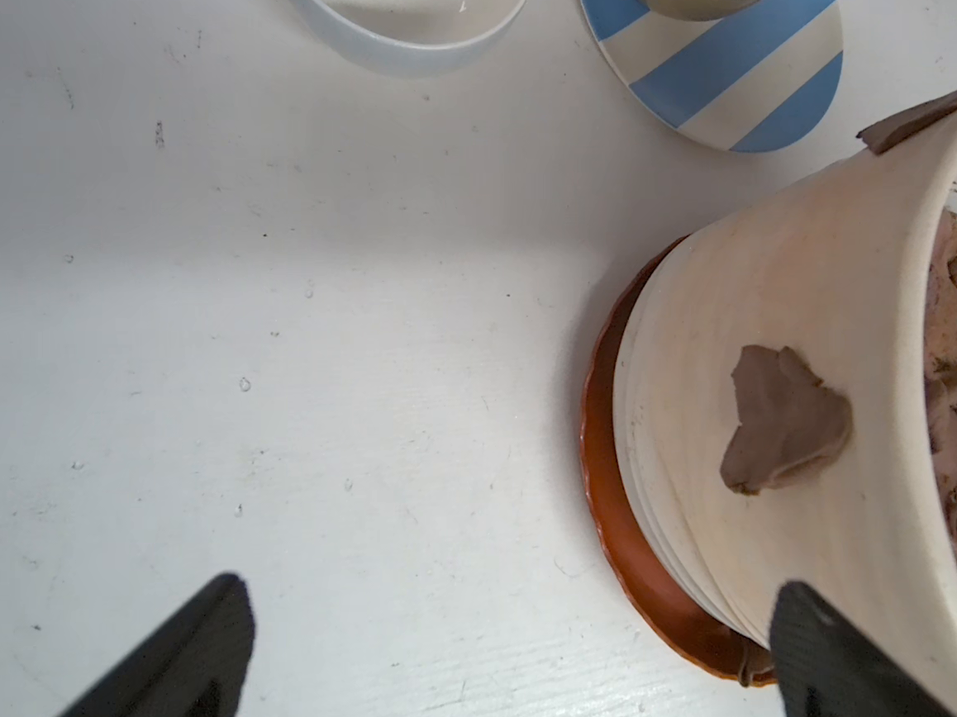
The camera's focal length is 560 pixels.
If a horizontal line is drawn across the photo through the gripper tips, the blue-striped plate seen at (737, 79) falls above it.
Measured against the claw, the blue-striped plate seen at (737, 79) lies right.
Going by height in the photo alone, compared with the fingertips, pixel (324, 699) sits lower.
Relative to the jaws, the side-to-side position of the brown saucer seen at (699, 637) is 89 millimetres to the right.
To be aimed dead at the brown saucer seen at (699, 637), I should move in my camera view down.
